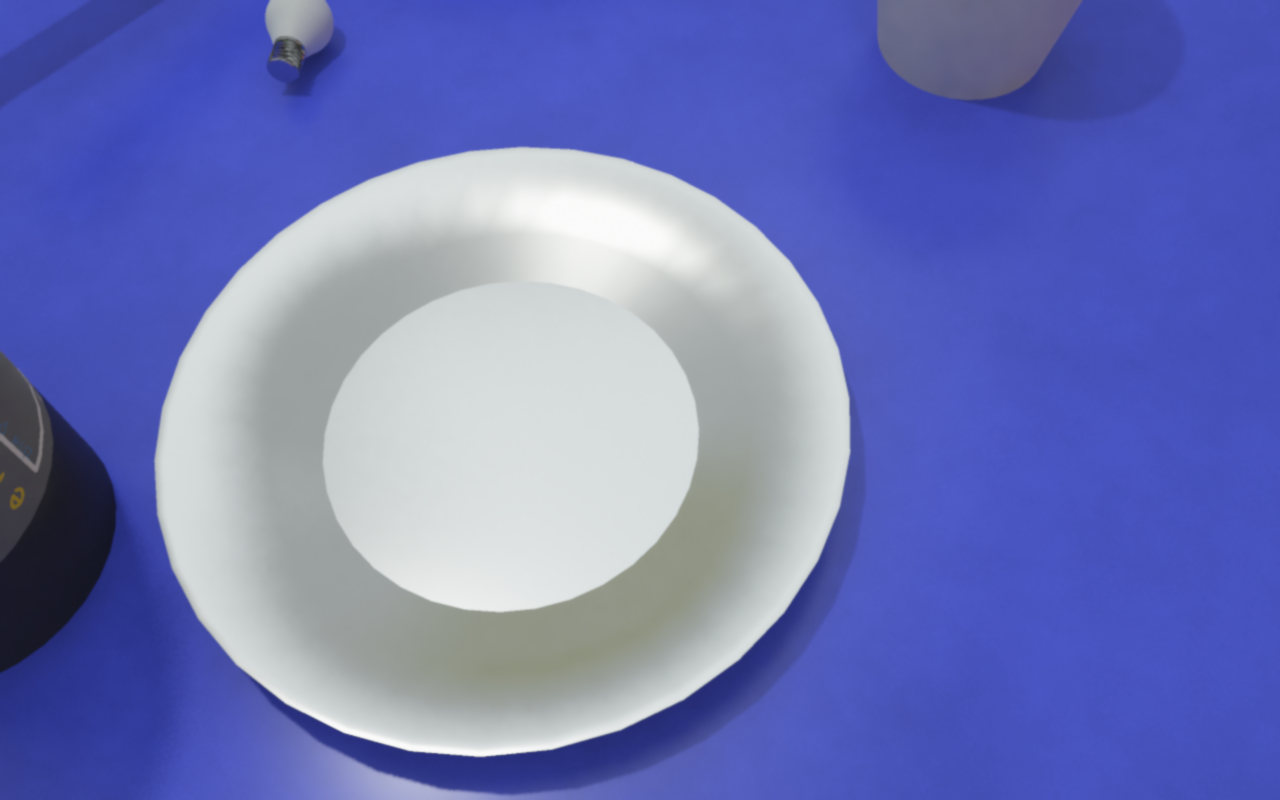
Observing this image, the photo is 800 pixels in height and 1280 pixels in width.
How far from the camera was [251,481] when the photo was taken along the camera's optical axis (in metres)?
0.32

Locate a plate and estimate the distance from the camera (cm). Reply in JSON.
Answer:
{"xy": [502, 451], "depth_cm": 33.2}

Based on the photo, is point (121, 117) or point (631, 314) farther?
point (121, 117)

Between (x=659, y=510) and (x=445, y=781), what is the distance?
0.308ft

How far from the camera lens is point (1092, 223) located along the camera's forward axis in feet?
1.24

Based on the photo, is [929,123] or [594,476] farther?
[929,123]

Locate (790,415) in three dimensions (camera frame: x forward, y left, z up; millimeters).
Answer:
(324, -44, -5)

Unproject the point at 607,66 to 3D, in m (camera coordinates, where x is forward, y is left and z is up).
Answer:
(0.421, 0.012, 0.127)

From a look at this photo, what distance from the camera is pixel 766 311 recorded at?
0.34m

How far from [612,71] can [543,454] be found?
167 millimetres

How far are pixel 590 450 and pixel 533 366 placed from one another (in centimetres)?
3.5

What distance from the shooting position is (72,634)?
12.21 inches

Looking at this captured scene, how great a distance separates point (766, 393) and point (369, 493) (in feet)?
0.40

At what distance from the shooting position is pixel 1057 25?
0.38 m

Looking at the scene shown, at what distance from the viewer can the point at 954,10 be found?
36.9cm

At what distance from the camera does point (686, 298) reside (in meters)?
0.35

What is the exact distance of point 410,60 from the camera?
1.392ft

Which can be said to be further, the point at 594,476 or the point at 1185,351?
the point at 1185,351
